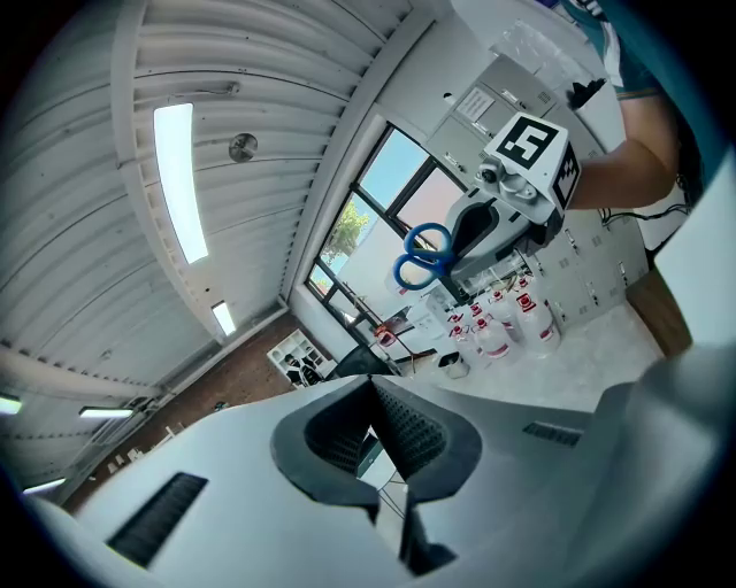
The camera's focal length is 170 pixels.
Estimate the camera's range to the surface at (293, 194). Answer in m. A rough figure will do. Digits only.

2.2

Quick one: depth of the surface at (239, 209)? Answer in m. A rough figure will do. Digits only.

1.6

Compute the depth of the surface at (359, 351) in camera coordinates. Answer in m. A rough figure will do. Digits only.

2.2

